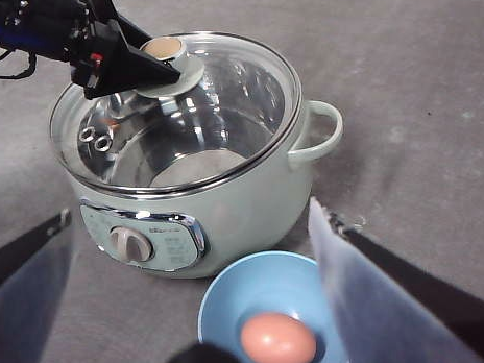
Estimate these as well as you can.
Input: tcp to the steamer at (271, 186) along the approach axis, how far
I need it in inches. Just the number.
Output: 9.1
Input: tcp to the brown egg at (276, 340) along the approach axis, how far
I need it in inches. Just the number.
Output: 6.4
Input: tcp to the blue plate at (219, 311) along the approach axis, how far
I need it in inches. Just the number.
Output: 7.6
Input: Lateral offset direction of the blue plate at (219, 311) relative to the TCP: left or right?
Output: right
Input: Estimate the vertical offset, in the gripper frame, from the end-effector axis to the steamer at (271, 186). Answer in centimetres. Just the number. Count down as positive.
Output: 11.0
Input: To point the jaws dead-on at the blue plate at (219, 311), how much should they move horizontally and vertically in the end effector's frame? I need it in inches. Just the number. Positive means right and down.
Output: 0.8, 8.1
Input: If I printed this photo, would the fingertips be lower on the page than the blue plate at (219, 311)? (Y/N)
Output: N
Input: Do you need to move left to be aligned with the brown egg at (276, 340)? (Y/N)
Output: N
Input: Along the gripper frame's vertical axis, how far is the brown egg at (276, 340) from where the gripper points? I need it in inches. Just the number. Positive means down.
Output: 8.1
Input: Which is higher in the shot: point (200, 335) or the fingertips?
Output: the fingertips
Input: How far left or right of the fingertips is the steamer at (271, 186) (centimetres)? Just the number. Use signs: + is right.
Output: 6.3
